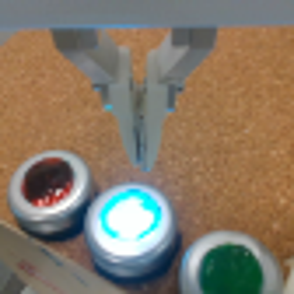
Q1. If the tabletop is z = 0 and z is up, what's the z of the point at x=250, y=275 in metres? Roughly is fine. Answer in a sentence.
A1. It's 0.04 meters up.

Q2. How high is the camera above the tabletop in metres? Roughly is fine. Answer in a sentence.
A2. It's 0.28 meters up.

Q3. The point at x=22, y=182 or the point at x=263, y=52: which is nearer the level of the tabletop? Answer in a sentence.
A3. It's the point at x=263, y=52.

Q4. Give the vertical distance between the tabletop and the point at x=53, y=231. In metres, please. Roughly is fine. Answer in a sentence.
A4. It's 0.02 meters up.

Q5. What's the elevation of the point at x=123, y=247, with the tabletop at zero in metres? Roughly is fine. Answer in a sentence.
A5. It's 0.04 meters up.

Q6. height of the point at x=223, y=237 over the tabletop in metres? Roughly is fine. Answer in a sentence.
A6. Its height is 0.04 meters.

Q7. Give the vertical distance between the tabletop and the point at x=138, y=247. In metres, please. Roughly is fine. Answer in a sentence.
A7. It's 0.04 meters up.

